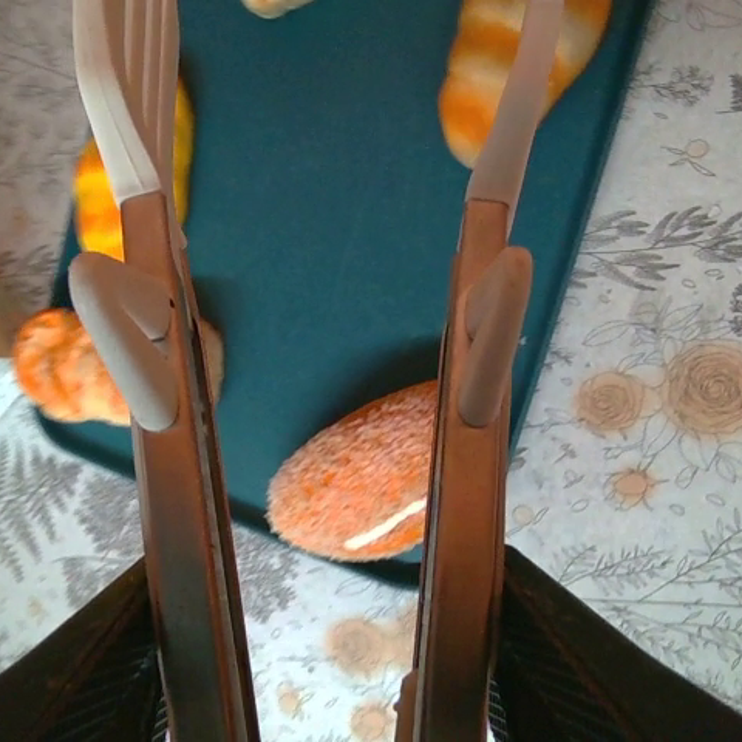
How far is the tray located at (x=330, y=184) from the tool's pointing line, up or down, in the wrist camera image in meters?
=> 0.021 up
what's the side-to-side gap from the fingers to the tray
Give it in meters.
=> 0.004 right
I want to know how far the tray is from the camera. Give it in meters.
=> 0.304
